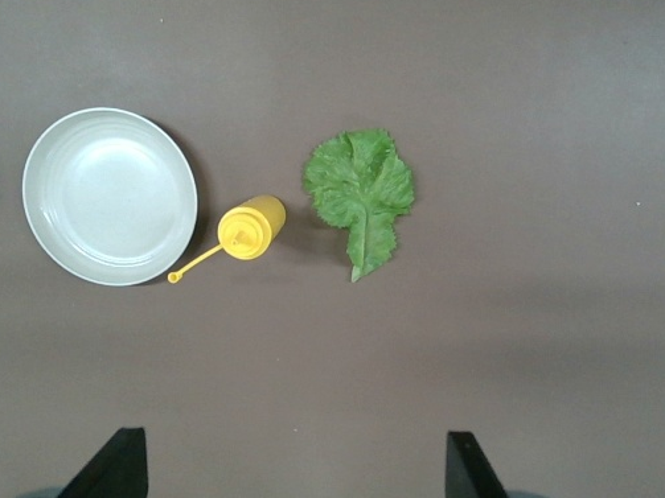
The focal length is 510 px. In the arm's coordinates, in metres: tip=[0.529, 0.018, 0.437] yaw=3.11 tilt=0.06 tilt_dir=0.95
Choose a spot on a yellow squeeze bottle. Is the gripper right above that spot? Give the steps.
Yellow squeeze bottle: at (250, 225)
Spot straight below the gripper: (335, 245)
Gap right in the picture: about -0.068 m
Gap up in the picture: about 0.041 m
Picture right, in the arm's axes = (cos(yaw), sin(yaw)) = (cos(3.11), sin(3.11)) = (-1.000, 0.032)
Picture up, in the arm's axes = (-sin(yaw), cos(yaw)) = (-0.032, -1.000)
Move = gap right * picture right + gap up * picture up = -0.068 * (-1.000, 0.032) + 0.041 * (-0.032, -1.000) = (0.067, -0.043) m
Goal = tip + move = (0.529, 0.018) + (0.067, -0.043) = (0.596, -0.025) m
Length of the move = sqrt(0.067^2 + (-0.043)^2) = 0.080 m
Lined up (within 0.02 m)? 0.080 >= 0.02, so no
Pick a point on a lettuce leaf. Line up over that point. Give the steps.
Lettuce leaf: at (356, 181)
Spot straight below the gripper: (335, 245)
Gap right in the picture: about 0.024 m
Gap up in the picture: about 0.073 m
Picture right, in the arm's axes = (cos(yaw), sin(yaw)) = (cos(3.11), sin(3.11)) = (-1.000, 0.032)
Picture up, in the arm's axes = (-sin(yaw), cos(yaw)) = (-0.032, -1.000)
Move = gap right * picture right + gap up * picture up = 0.024 * (-1.000, 0.032) + 0.073 * (-0.032, -1.000) = (-0.026, -0.072) m
Goal = tip + move = (0.529, 0.018) + (-0.026, -0.072) = (0.503, -0.054) m
Length of the move = sqrt((-0.026)^2 + (-0.072)^2) = 0.077 m
Already lined up (within 0.02 m)? 0.077 >= 0.02, so no
